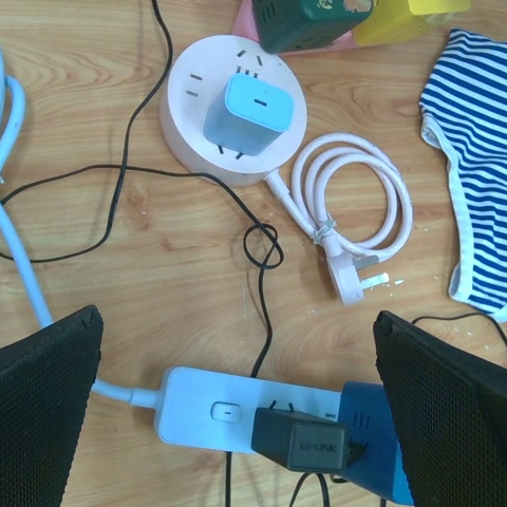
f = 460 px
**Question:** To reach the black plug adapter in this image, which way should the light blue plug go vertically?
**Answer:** down

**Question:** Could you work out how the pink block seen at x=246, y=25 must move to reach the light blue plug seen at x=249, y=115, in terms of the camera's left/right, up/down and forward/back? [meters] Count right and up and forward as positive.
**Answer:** [0.001, -0.083, -0.061]

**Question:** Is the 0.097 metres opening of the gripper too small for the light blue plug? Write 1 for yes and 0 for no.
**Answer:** 0

